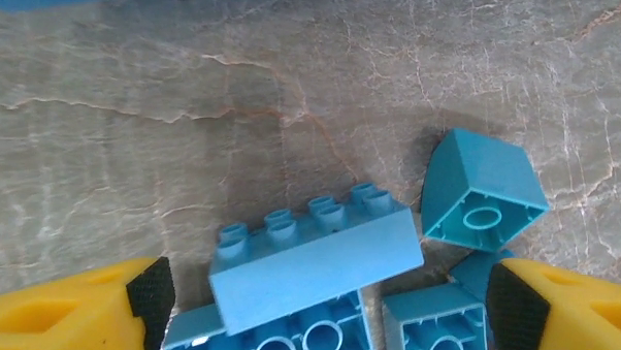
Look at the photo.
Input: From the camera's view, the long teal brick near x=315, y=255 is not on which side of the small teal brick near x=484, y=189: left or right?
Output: right
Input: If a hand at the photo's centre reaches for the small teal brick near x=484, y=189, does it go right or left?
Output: right
